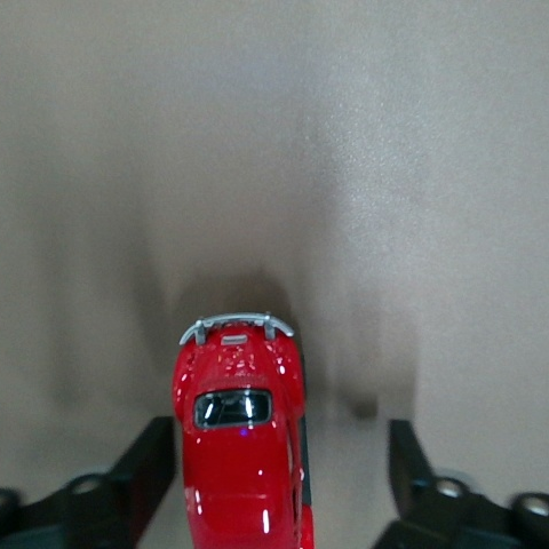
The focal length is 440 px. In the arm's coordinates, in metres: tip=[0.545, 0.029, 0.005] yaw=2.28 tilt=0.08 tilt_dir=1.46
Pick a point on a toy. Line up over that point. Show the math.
Toy: pixel (241, 440)
Spot straight below the gripper: (285, 437)
Error right in the image ≈ -0.013 m
Error up in the image ≈ 0.017 m
Image right, in the arm's axes = (cos(yaw), sin(yaw)) = (cos(2.28), sin(2.28)) = (-0.651, 0.759)
Image up, in the arm's axes = (-sin(yaw), cos(yaw)) = (-0.759, -0.651)
Move = error right × image right + error up × image up = -0.013 × (-0.651, 0.759) + 0.017 × (-0.759, -0.651) = (-0.004, -0.021) m
Goal = tip + move = (0.545, 0.029) + (-0.004, -0.021) = (0.541, 0.008) m
Distance to move = √((-0.004)² + (-0.021)²) = 0.021 m
Lined up before moving (within 0.02 m)? 0.021 ≥ 0.02, so no
